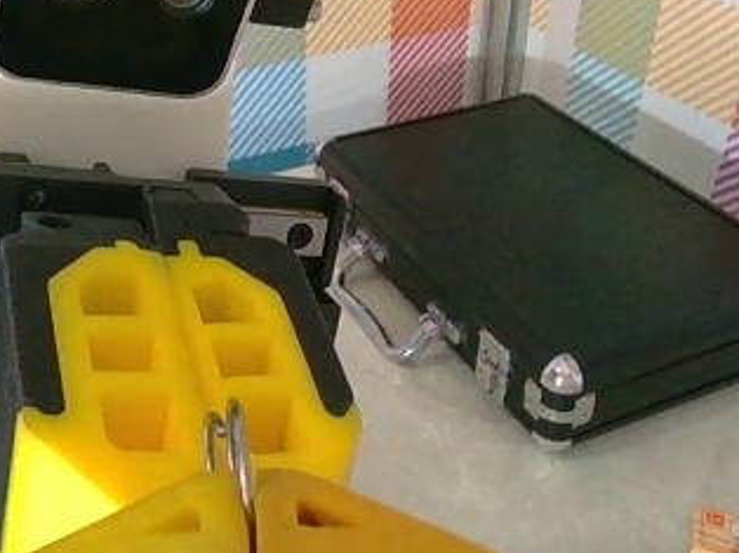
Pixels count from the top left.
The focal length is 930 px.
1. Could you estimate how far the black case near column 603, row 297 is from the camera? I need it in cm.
52.9 cm
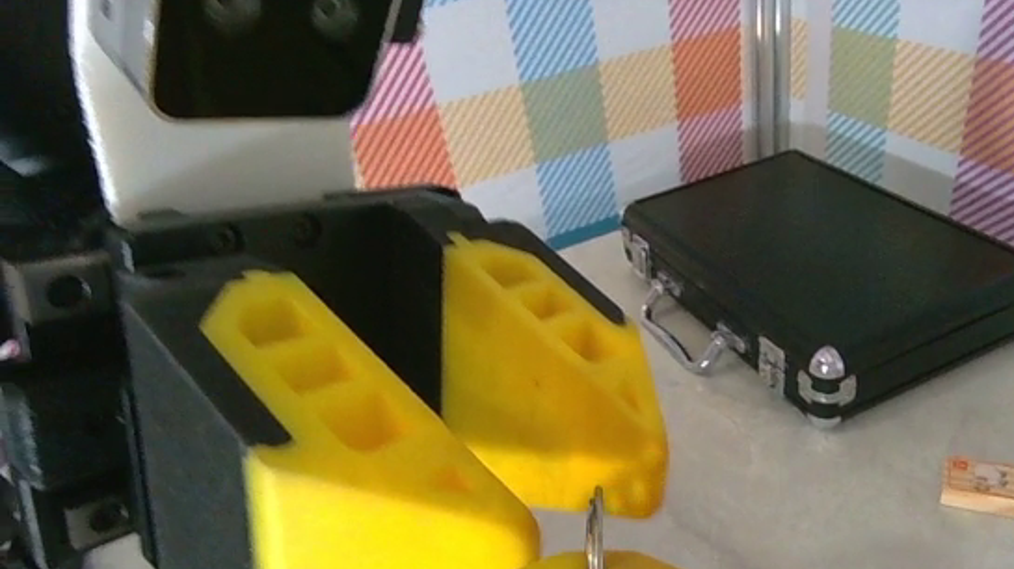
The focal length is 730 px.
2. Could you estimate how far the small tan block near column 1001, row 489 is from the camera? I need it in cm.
42.1 cm
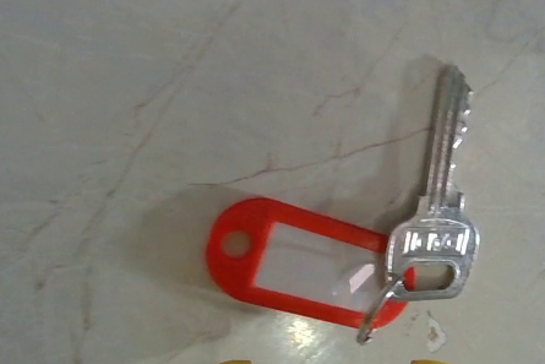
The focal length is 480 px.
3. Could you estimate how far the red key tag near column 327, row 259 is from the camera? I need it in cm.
10.7 cm
